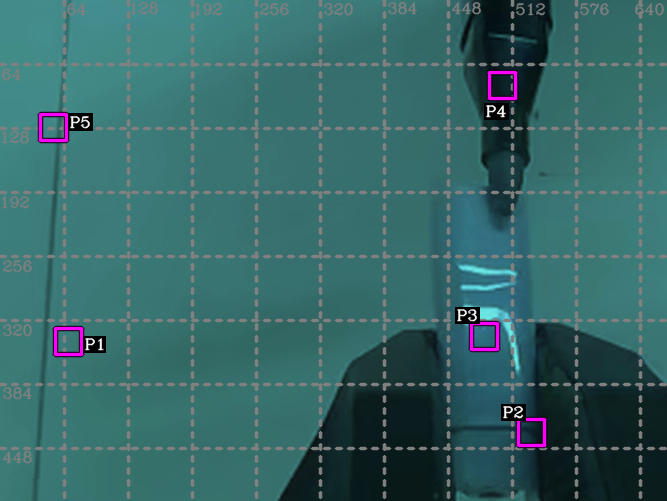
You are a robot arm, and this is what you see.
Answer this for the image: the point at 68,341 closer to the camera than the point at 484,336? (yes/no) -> No
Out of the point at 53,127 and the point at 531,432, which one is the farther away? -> The point at 53,127
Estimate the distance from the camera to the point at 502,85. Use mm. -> 102 millimeters
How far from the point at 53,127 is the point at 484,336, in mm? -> 237 millimeters
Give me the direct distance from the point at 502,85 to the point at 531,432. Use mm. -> 36 millimeters
